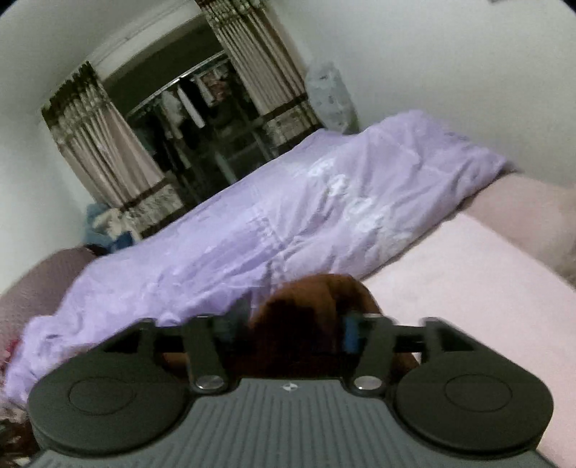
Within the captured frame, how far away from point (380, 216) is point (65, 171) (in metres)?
3.01

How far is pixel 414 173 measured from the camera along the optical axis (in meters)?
0.52

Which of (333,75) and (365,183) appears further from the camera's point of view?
(333,75)

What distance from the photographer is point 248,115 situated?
9.308 feet

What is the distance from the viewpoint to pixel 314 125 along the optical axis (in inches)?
89.59

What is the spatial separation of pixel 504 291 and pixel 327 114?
2.22 m

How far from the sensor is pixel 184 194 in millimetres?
2438

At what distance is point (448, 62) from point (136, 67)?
265.2cm

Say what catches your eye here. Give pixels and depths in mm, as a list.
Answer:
- pink sheet [468, 281]: 300 mm

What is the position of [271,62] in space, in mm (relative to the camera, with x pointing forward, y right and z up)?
(2022, -160, 1616)

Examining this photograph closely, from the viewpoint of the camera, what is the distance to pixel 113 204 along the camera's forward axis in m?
2.09

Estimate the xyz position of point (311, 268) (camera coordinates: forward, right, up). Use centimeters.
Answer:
(44.8, 3.6, -4.5)

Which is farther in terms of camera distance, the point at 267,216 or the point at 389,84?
the point at 389,84

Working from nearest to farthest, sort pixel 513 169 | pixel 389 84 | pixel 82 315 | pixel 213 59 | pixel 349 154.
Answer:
pixel 513 169 < pixel 349 154 < pixel 82 315 < pixel 389 84 < pixel 213 59

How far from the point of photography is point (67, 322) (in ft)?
2.91

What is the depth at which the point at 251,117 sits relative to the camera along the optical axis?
2869 millimetres

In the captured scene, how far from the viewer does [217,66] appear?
2.39m

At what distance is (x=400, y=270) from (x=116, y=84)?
2957 mm
